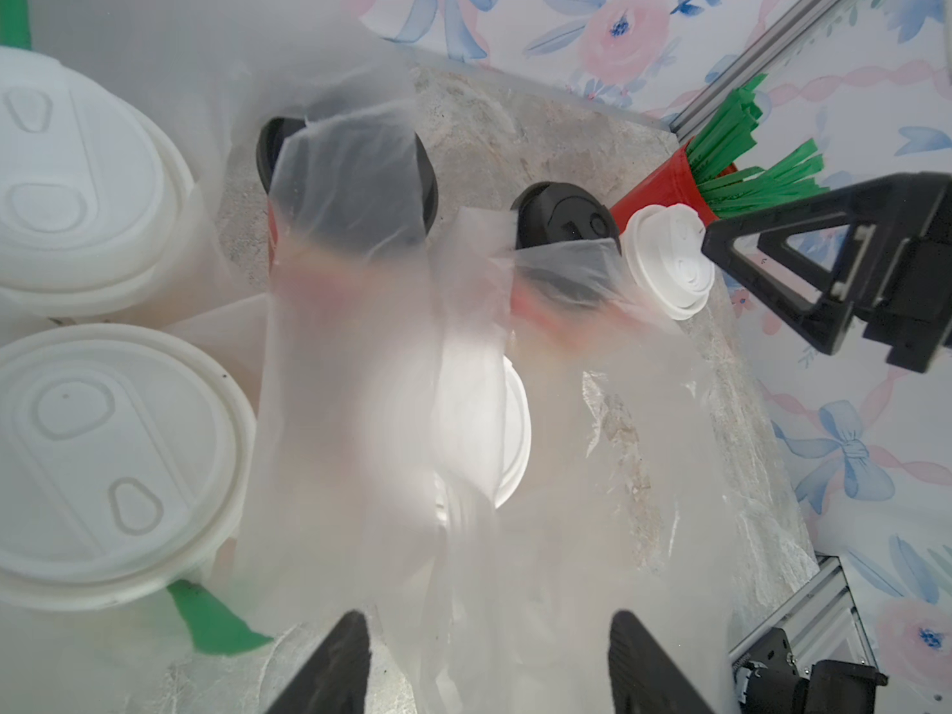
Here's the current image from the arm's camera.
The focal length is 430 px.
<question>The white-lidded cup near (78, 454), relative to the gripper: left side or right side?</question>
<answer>left</answer>
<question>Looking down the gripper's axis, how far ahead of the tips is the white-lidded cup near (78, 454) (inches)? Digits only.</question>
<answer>1.9</answer>
